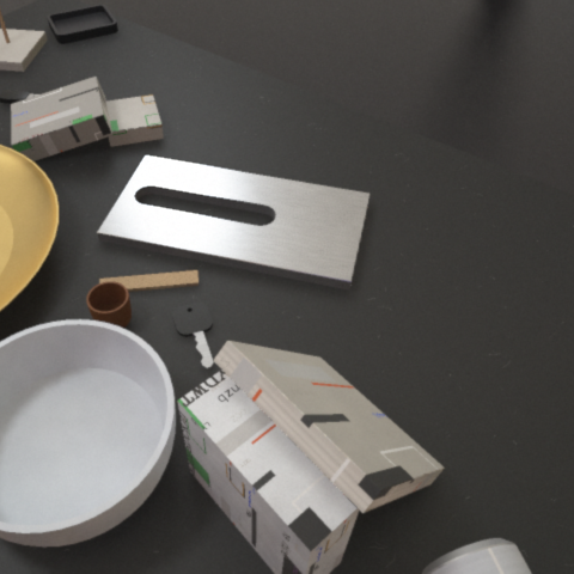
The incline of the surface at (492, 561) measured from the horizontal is 3 degrees.
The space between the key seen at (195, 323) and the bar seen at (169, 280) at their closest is 2 cm.
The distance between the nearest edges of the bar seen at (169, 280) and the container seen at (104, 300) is 1 cm.
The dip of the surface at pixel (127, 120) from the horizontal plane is 0 degrees.
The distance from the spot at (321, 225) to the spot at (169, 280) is 14 cm.
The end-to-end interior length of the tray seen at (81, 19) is 7 cm.
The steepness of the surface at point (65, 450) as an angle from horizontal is 0 degrees.
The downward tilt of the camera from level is 49 degrees.
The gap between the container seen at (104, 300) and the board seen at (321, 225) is 6 cm.
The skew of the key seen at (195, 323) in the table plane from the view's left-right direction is 70 degrees.
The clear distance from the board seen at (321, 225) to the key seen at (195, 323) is 4 cm.
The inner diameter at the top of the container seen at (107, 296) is 3 cm.
